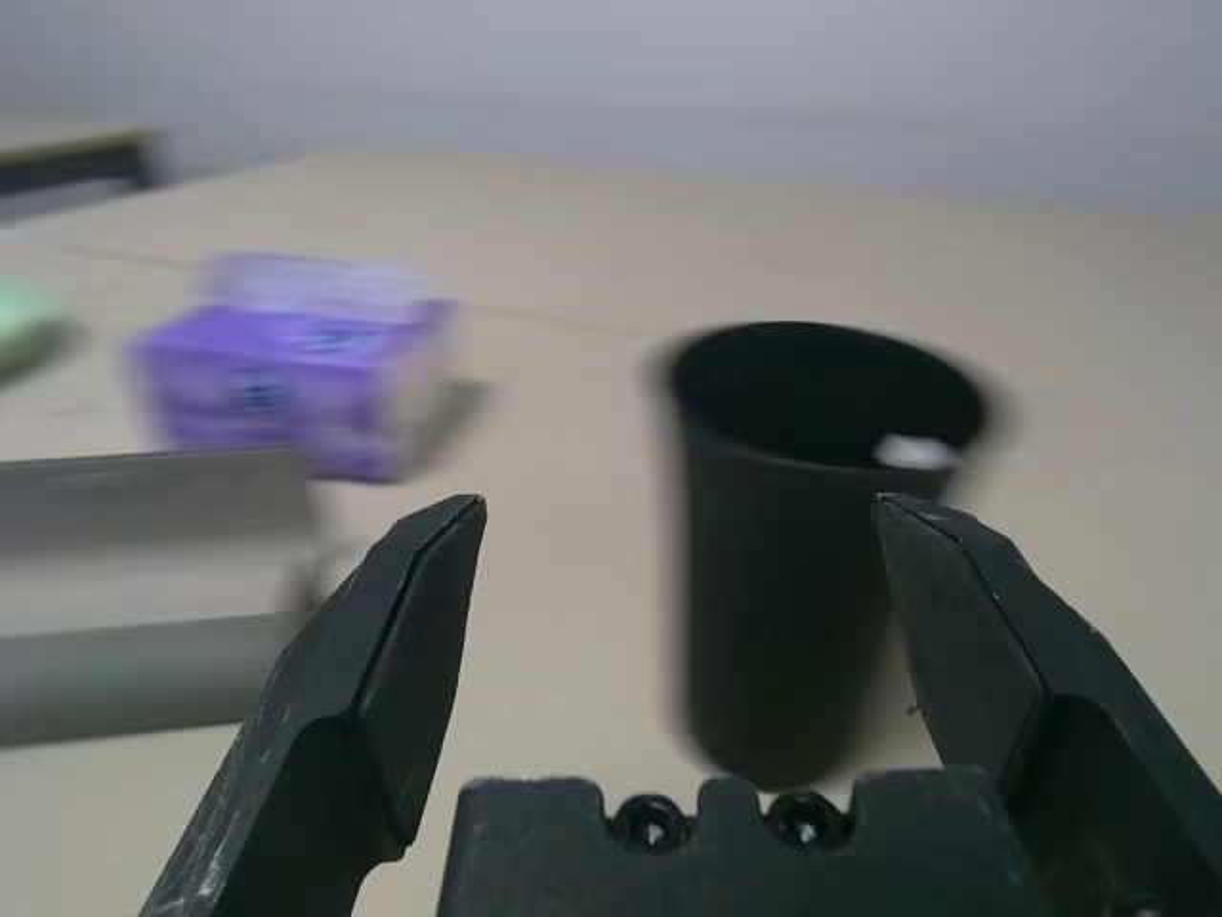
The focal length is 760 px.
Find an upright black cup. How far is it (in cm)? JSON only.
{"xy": [810, 554], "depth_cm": 17.3}
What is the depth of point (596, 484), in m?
0.357
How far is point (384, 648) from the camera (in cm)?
8.5
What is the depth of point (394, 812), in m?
0.085
